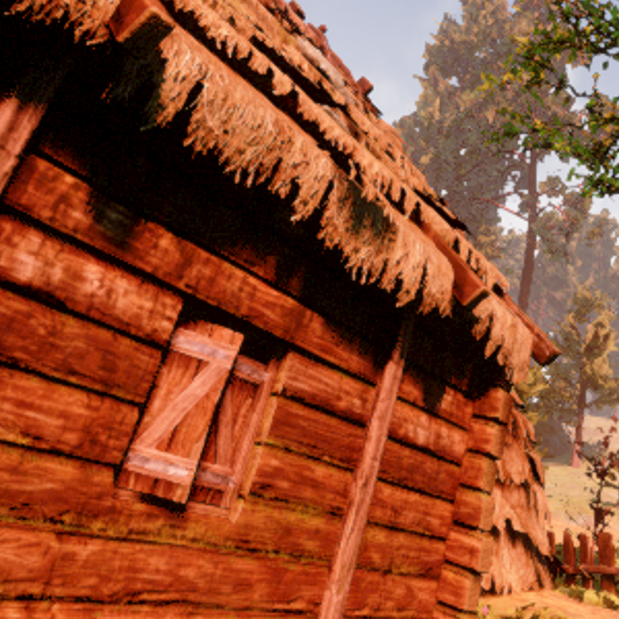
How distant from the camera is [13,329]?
387 centimetres

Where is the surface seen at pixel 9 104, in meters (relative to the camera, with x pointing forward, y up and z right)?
(3.57, 1.12, -1.60)

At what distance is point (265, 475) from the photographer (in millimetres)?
5400

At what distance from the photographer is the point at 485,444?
24.7 ft

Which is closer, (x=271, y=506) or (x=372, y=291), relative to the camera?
(x=271, y=506)

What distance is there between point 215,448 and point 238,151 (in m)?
2.19

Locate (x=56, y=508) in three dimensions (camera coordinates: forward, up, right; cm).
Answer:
(421, -105, -139)

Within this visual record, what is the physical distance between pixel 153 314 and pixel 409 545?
386cm

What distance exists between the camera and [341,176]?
5.17 meters

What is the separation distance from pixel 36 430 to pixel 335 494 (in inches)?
110

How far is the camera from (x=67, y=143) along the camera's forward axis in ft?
12.9

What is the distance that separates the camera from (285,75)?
536cm

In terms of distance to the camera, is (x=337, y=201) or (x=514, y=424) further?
(x=514, y=424)

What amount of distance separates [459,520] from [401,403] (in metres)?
1.67

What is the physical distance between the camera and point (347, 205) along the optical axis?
17.2ft

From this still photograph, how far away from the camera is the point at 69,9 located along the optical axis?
3423 mm

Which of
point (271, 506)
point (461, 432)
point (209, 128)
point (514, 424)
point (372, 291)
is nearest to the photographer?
point (209, 128)

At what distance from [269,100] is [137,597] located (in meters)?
3.54

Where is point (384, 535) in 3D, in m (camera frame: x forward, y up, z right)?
(6.62, -2.00, 0.74)

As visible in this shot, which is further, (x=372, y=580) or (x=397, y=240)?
(x=372, y=580)

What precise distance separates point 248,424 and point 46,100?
281cm

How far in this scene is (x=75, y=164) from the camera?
398cm

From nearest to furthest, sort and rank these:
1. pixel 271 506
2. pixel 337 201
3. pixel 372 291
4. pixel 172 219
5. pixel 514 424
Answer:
pixel 172 219, pixel 337 201, pixel 271 506, pixel 372 291, pixel 514 424
